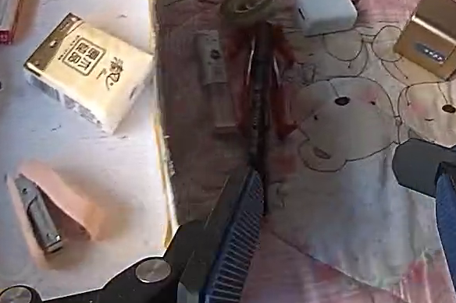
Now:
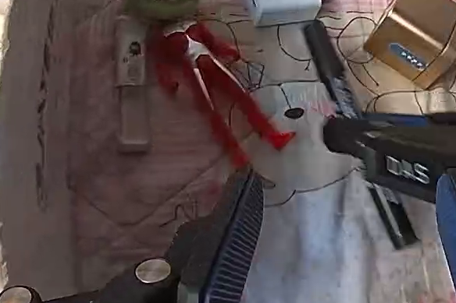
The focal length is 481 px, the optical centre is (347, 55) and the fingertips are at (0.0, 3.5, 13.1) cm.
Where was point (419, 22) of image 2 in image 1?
[437, 23]
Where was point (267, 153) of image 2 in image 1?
[323, 132]
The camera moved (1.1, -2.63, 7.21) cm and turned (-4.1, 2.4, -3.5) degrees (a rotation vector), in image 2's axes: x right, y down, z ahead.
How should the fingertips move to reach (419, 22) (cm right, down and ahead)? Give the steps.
Same point in image 1: (437, 23)
Lens distortion: small
With the camera's turn undone = (437, 23) rotated by (4.1, -2.4, 3.5) degrees = (420, -6)
Parallax in y = -6 - 22 = -28 px
Pixels from centre = -6 - 55 = -61 px
Depth = (focal length · move down - pixels from centre · move ahead) / parallax = (481 · (-2.63) - (-61) · 7.21) / (-28) = (-1265.03 - (-439.81)) / (-28) = -825.22 / (-28) = 29.5 cm
Right of the camera = (x - centre x) · depth / focal length = (419 - 347) · 29.5 / 481 = 4.4 cm
Down from the camera = (y - centre y) · depth / focal length = (22 - 55) · 29.5 / 481 = -2.0 cm
From the fingertips = (right, down, depth) - fingertips = (4.4, -2.0, 29.5) - (0.0, 3.5, 13.1) = (4.4, -5.5, 16.4) cm
Between the fingers? no
